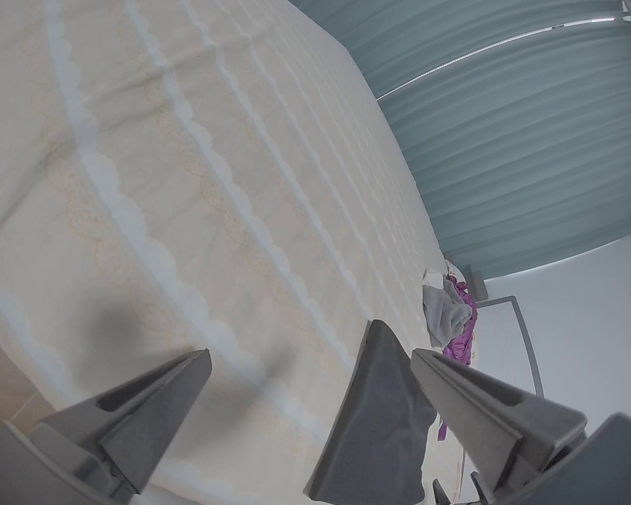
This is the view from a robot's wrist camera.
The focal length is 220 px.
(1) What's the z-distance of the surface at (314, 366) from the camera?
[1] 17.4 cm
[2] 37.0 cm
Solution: 1
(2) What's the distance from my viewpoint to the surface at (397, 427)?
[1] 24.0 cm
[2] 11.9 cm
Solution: 1
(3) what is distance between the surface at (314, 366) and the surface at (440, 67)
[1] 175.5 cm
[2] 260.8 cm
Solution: 1
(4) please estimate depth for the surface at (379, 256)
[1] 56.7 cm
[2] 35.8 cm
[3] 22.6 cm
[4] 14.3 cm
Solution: 2
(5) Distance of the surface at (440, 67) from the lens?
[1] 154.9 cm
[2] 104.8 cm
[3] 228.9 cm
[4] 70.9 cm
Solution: 2
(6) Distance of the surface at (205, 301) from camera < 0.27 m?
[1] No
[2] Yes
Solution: 2
